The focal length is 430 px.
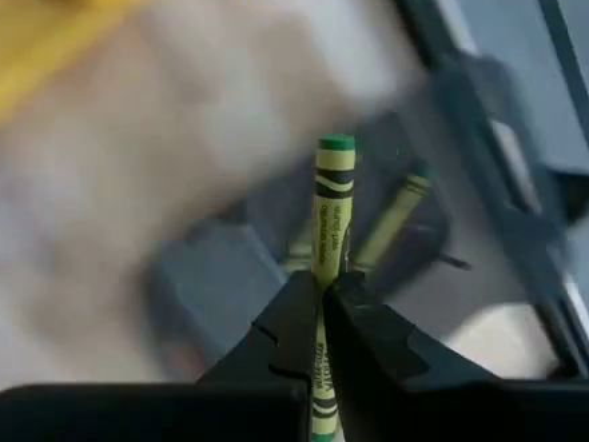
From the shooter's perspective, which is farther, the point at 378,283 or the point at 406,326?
the point at 378,283

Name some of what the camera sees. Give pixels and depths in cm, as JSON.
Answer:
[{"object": "thin green wax crayon", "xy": [329, 225], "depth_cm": 10.1}]

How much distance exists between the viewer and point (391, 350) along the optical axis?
6.8 centimetres

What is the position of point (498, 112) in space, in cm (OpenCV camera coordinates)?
(10.1, -5.3, 21.6)

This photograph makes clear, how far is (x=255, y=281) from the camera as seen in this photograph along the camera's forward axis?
10.20 inches

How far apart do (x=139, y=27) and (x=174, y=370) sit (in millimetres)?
188

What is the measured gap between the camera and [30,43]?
20.1 cm

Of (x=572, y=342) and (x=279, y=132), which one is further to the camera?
(x=572, y=342)

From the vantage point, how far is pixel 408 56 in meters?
0.274

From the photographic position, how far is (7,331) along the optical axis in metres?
0.217

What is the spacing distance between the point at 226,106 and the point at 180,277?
99 millimetres

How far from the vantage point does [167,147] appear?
0.763 ft

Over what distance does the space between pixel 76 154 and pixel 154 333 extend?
10.5 cm

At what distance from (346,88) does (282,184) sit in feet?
0.230

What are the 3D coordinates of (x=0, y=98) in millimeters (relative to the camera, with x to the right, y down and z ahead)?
(-106, -44, 154)

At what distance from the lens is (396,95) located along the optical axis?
0.275 meters

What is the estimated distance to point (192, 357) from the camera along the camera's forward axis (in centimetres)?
25.2

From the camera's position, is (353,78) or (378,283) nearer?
(353,78)
